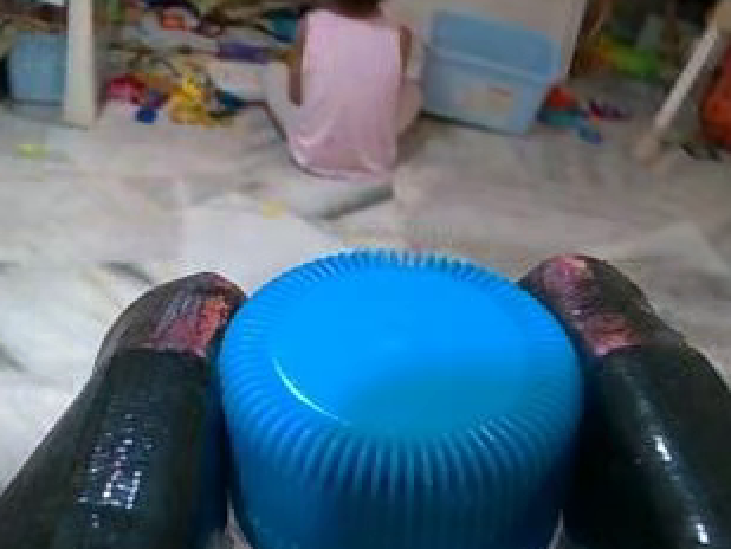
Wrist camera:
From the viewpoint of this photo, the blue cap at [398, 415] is 2.7 inches away.
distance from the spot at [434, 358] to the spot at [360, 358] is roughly 0.2 inches
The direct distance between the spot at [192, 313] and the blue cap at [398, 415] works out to 1.0 inches.
